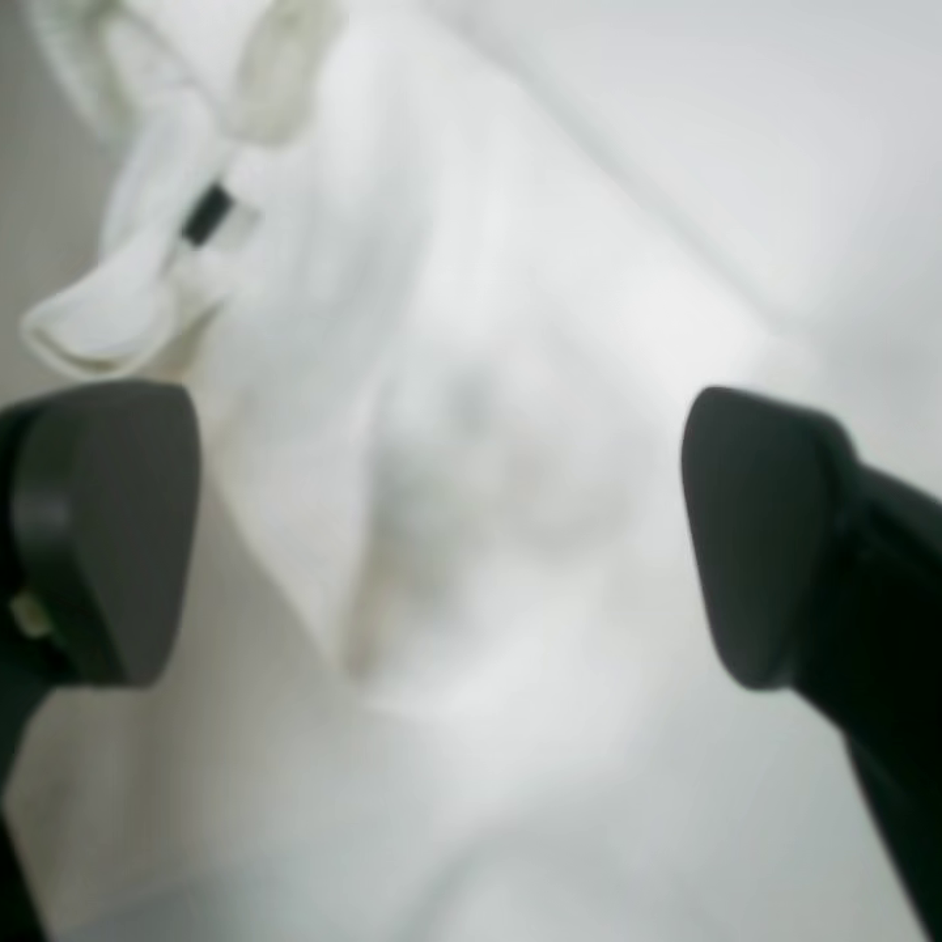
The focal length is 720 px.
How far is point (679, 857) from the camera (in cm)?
20.8
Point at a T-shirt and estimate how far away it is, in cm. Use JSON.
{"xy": [408, 433], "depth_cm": 27.1}
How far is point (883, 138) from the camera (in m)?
0.264
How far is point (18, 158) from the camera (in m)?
0.384
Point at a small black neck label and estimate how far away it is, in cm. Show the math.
Pixel: (207, 213)
Endpoints: (188, 241), (225, 191)
Apparent size = √((225 - 188)² + (241 - 191)²) = 62 px
Real size ≈ 2.8 cm
Depth = focal length × real size / apparent size = 720 × 2.8 / 62 = 32.5 cm
